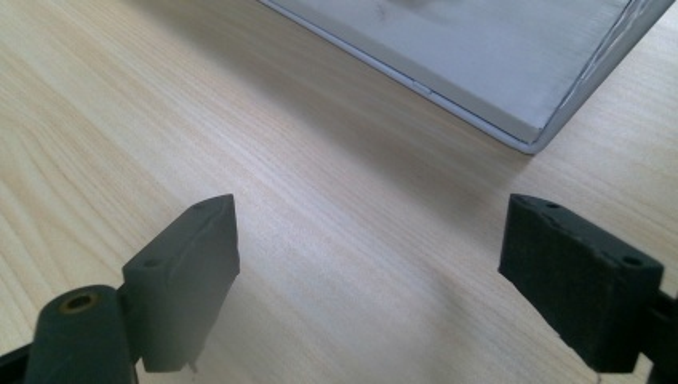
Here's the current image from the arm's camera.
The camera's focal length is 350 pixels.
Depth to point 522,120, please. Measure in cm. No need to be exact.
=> Roughly 14 cm.
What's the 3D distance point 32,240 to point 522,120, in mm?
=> It comes to 196 mm.
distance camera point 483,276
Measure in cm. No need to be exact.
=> Roughly 13 cm.
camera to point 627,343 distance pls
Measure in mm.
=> About 66 mm.
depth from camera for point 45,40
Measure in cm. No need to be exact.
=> Estimated at 18 cm.
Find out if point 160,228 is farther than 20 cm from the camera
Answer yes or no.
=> No.
